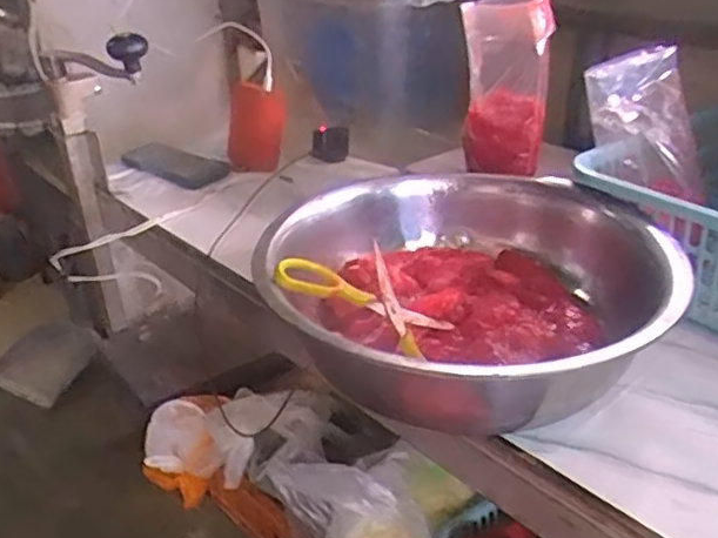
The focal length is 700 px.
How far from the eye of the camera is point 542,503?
1.695 feet

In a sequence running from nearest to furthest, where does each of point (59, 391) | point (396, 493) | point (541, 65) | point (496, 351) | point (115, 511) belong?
point (496, 351), point (541, 65), point (396, 493), point (115, 511), point (59, 391)

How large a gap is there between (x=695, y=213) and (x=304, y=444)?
2.367ft

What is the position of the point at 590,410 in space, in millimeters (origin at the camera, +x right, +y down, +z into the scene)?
(191, 117, 565)

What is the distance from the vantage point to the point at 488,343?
0.576 m

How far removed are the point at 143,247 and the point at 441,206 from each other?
40.6cm

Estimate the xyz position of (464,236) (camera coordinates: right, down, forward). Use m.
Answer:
(0.113, -0.034, 0.742)

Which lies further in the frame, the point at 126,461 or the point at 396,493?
the point at 126,461

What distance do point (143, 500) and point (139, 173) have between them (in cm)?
73.6

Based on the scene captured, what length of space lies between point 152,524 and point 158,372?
0.326 meters

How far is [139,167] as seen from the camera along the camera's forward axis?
1.062m

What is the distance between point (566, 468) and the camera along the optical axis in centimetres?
51.6

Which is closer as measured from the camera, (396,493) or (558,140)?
(396,493)

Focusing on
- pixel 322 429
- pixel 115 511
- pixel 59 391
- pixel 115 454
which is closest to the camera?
pixel 322 429

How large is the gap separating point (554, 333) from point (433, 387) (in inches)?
4.85

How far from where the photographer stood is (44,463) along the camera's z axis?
1.545 metres

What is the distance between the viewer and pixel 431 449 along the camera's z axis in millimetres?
595

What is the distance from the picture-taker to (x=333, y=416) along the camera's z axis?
1.200 m

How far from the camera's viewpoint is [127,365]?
1.592 m

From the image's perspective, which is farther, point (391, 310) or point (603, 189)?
point (603, 189)

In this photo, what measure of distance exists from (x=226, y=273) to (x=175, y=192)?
25.2 centimetres

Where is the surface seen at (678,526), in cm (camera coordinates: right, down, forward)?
(21.3, 17.1, 45.1)

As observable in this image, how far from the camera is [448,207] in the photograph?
74.8 cm
